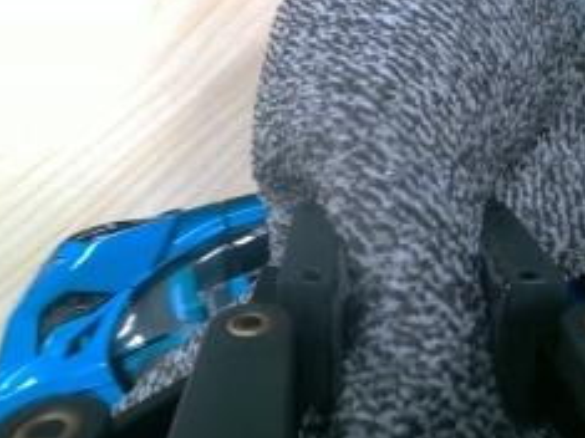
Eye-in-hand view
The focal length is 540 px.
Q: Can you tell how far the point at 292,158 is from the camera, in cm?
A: 9.8 centimetres
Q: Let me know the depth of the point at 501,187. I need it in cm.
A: 9.8 centimetres
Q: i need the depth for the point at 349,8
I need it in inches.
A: 3.9 inches
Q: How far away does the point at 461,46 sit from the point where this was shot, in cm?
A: 9.1 centimetres
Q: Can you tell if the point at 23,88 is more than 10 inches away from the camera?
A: no
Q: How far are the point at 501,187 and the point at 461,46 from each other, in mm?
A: 27 millimetres
